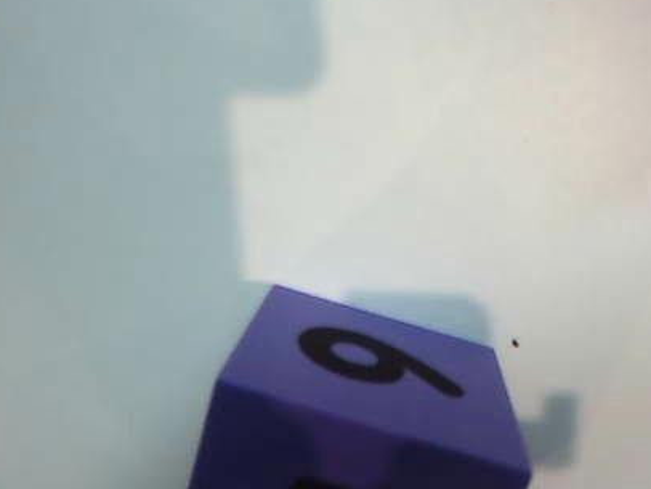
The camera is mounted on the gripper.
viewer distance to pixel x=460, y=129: 14.6 cm
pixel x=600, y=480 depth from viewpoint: 16.1 cm
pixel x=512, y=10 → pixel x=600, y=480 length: 10.4 cm
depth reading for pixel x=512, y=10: 14.0 cm
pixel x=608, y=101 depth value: 14.2 cm
